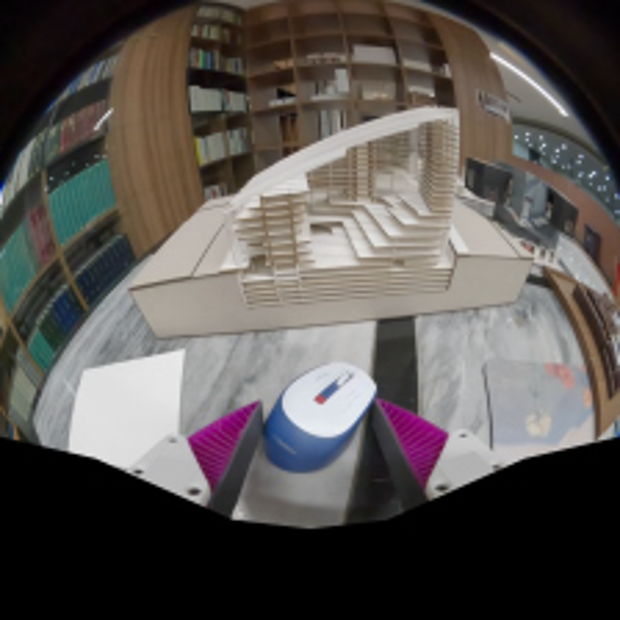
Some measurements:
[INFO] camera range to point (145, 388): 0.22 meters
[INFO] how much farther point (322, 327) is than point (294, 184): 0.09 meters
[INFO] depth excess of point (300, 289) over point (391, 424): 0.13 meters
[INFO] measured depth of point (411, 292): 0.26 meters
